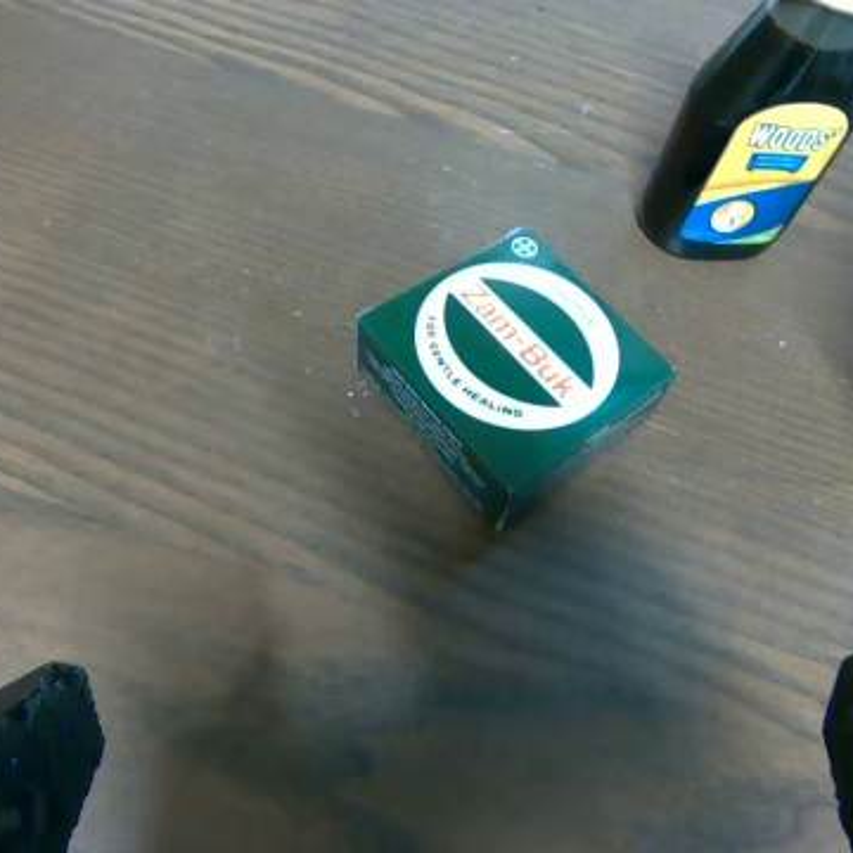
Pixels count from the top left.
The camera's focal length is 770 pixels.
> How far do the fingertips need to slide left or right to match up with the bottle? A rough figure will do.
0.09m to the right
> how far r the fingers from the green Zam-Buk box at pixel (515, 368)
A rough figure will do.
about 0.12m
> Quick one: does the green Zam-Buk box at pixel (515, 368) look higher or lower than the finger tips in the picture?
higher
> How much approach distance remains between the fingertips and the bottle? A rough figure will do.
about 0.17m
